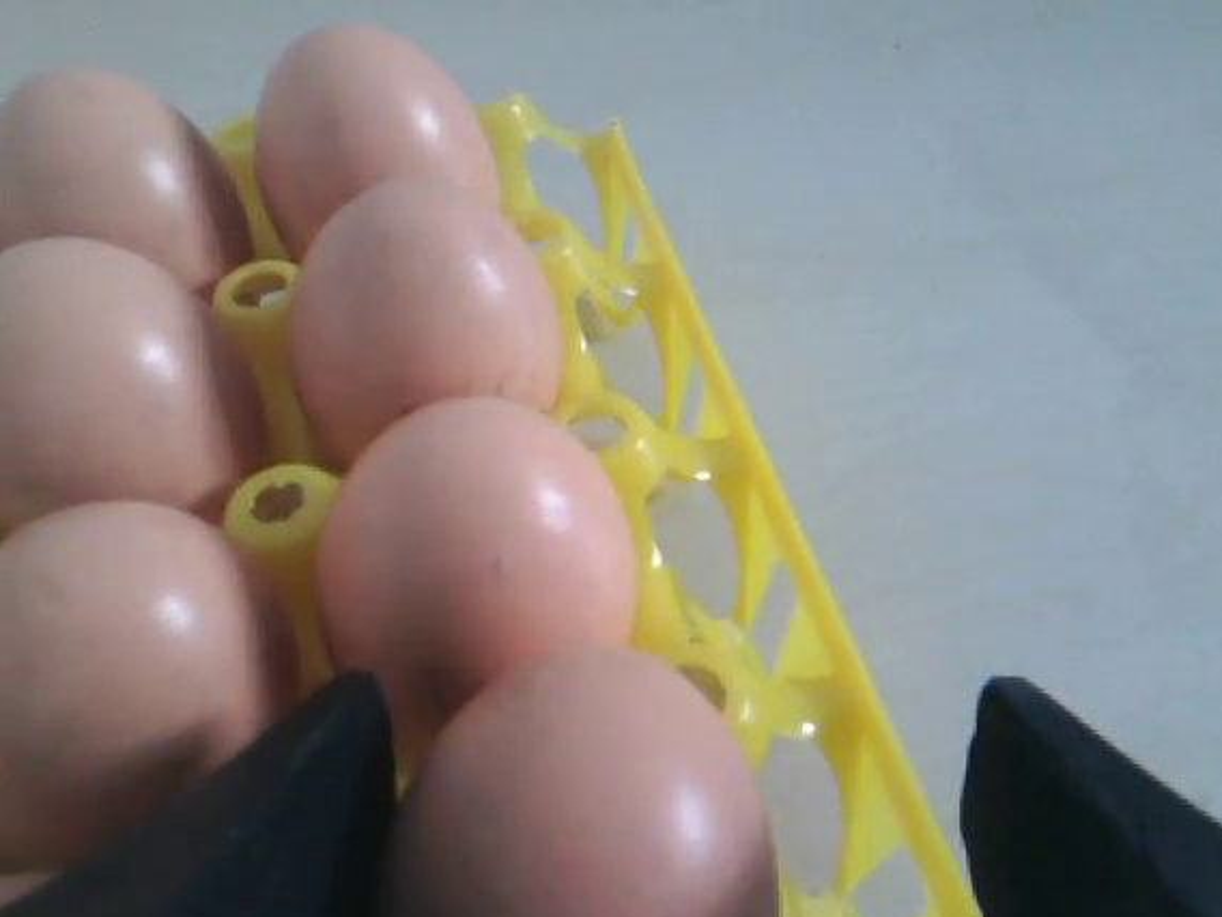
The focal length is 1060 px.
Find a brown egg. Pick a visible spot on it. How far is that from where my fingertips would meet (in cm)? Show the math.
Where the fingertips would meet: pixel (678, 753), depth ≈ 12.0 cm
Brown egg: pixel (358, 108), depth ≈ 17.2 cm
Ahead = object depth − fingertip depth = 17.2 − 12.0 = 5.2 cm
Right of the fingertips ≈ -5.2 cm
Down from the fingertips ≈ -9.1 cm
Total distance = √(ahead² + right² + down²) = √(5.2² + (-5.2)² + (-9.1)²) = 11.7 cm
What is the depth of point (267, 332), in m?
0.163
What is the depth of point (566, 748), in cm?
9.8
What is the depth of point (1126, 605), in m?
0.195
